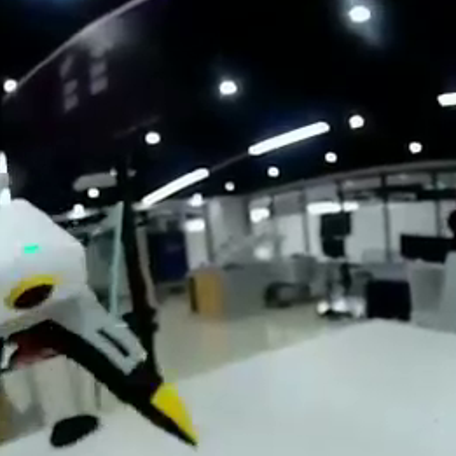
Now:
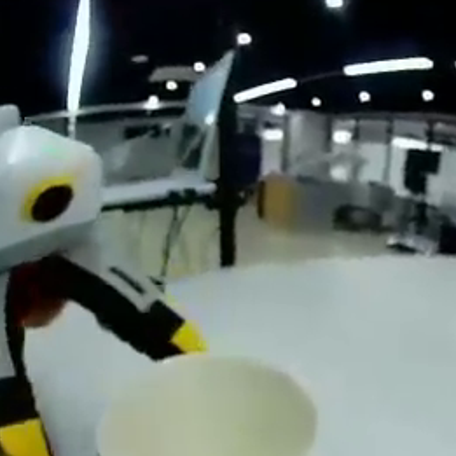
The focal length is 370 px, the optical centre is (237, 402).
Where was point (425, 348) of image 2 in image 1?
[306, 429]
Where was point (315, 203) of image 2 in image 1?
[244, 288]
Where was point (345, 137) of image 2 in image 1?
[262, 215]
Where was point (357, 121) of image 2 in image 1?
[271, 197]
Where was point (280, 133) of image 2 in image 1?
[202, 223]
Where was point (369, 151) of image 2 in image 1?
[287, 224]
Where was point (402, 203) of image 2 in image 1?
[326, 269]
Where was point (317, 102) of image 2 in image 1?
[230, 186]
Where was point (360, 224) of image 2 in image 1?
[290, 299]
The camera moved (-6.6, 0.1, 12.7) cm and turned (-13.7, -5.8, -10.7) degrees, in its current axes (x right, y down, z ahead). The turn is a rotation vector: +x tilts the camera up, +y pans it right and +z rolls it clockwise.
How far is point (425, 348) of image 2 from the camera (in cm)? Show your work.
Match in image 1: (306, 429)
Lens distortion: too large to triangulate
Depth ≈ 40.3 cm
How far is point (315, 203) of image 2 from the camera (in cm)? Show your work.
Match in image 1: (244, 288)
Lens distortion: too large to triangulate
Depth ≈ 465.3 cm
